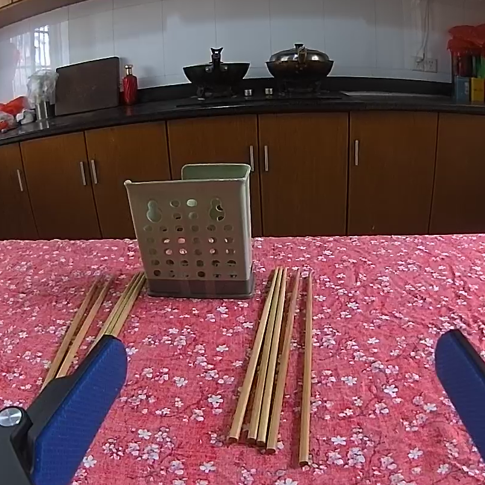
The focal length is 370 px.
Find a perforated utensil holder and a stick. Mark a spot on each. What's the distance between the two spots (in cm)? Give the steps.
Perforated utensil holder: at (193, 228), depth ≈ 38.9 cm
Stick: at (307, 312), depth ≈ 39.1 cm
Difference across the image ≈ 15.1 cm
Depth difference = 39.1 − 38.9 = 0.2 cm
Straight-line distance = √(difference across the image² + depth difference²) = √(15.1² + 0.2²) = 15.1 cm
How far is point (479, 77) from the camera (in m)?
1.741
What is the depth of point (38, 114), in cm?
176.3
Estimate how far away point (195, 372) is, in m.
0.309
